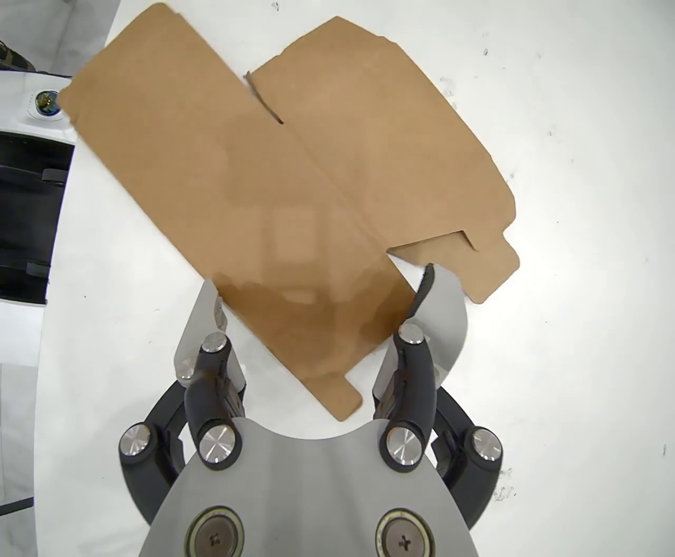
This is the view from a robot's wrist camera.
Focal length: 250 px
Question: Could you estimate how far the surface at (89, 550) is from the camera? (Unit: m) Just the number.
Answer: 0.14

Question: camera to the carton @ (263, 185) distance pls
(Unit: m) Just the number.
Answer: 0.13

Question: Which has the larger distance to the camera, the surface at (439, 514) or the surface at (412, 101)?
Answer: surface at (412, 101)

Question: What is the depth value of the surface at (160, 281)? (Unit: m) Just the number.
Answer: 0.13

Question: For this image, is the camera closer to the surface at (38, 230) or not, when compared with the surface at (189, 26)?
Answer: Nope

Question: Find the distance between the surface at (479, 23) and the camera. (Unit: m) Just the number.
Answer: 0.14

